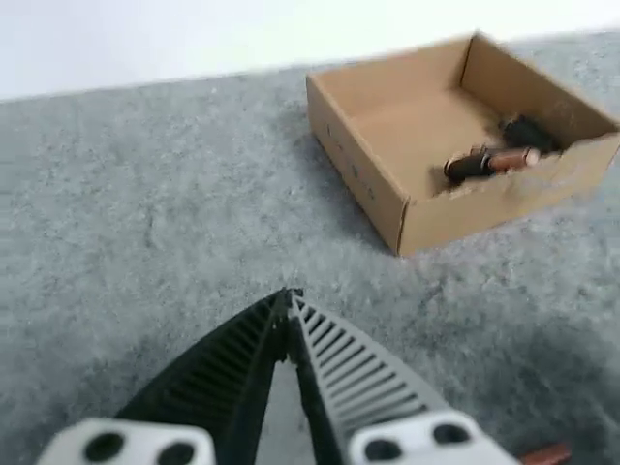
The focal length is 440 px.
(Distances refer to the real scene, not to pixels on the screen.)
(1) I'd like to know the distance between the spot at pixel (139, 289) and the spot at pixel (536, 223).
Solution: Around 0.248 metres
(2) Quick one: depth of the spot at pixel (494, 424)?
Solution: Around 0.200 metres
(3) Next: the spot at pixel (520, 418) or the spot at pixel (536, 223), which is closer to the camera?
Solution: The spot at pixel (520, 418)
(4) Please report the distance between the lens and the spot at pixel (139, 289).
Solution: Around 0.265 metres
